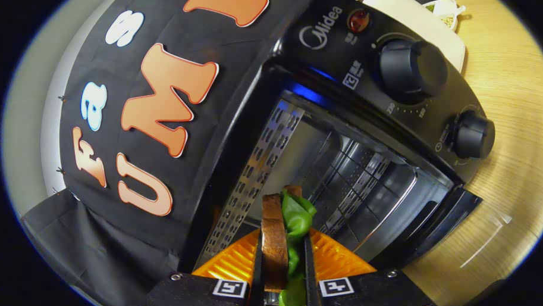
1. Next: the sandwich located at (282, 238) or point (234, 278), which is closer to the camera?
Of the two, the sandwich located at (282, 238) and point (234, 278), the one nearest the camera is point (234, 278).
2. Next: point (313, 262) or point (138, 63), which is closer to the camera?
Of the two, point (313, 262) and point (138, 63), the one nearest the camera is point (313, 262).
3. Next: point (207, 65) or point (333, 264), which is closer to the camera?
Of the two, point (207, 65) and point (333, 264), the one nearest the camera is point (333, 264).
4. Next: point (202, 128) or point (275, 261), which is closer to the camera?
Of the two, point (202, 128) and point (275, 261), the one nearest the camera is point (275, 261).
